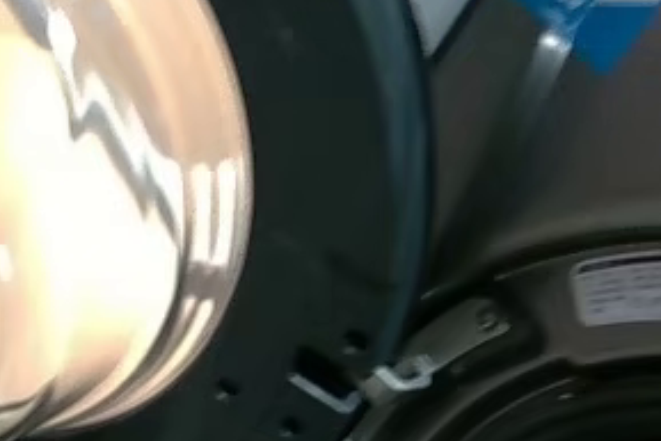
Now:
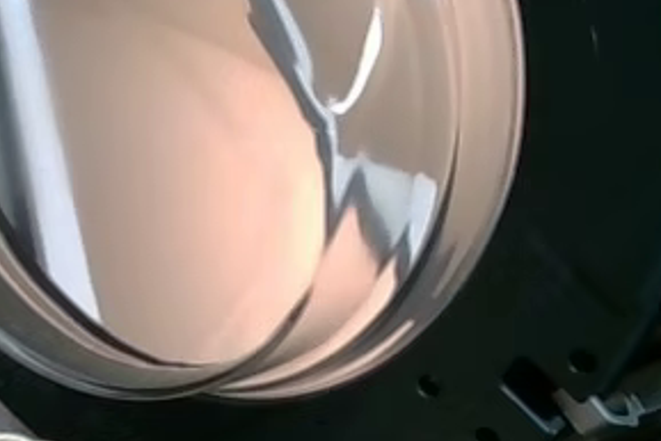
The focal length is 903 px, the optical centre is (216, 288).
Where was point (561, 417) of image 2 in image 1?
[357, 392]
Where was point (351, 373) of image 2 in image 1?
[153, 390]
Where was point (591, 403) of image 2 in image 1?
[377, 375]
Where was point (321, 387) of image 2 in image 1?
[129, 407]
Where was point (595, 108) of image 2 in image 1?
[307, 104]
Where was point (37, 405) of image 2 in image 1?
out of view
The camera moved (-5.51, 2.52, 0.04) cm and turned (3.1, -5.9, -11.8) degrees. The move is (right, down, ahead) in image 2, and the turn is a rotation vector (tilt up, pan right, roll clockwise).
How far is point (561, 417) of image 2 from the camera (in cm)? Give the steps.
In image 1: (357, 392)
Lens distortion: small
With the camera's turn undone = (357, 392) rotated by (-3.1, 5.9, 11.8) degrees = (425, 481)
Disparity in x = 425 - 561 = -136 px
Pixels from centre = 425 - 216 = 209 px
Depth = (focal length × move right - pixels from centre × move ahead) / disparity = (903 × (-5.51) - 209 × 0.04) / (-136) = (-4975.53 - 8.36) / (-136) = -4983.89 / (-136) = 36.6 cm
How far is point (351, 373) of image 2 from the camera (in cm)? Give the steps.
In image 1: (153, 390)
Lens distortion: small
With the camera's turn undone = (153, 390) rotated by (-3.1, 5.9, 11.8) degrees = (221, 434)
Disparity in x = 221 - 351 = -130 px
Pixels from centre = 221 - 216 = 5 px
Depth = (focal length × move right - pixels from centre × move ahead) / disparity = (903 × (-5.51) - 5 × 0.04) / (-130) = (-4975.53 - 0.2) / (-130) = -4975.73 / (-130) = 38.3 cm
